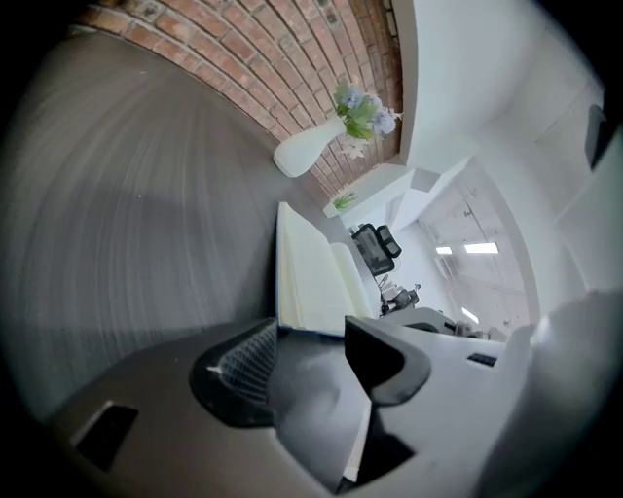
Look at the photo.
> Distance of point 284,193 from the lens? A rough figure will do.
30cm or so.
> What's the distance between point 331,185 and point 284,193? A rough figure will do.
approx 88cm
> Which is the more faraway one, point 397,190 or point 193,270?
Point 397,190 sits farther back.
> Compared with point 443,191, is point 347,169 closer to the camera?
Yes
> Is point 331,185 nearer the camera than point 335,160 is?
No
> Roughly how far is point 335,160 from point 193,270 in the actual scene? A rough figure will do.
approx 97cm
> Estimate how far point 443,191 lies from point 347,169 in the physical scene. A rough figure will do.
About 340cm, straight-line.
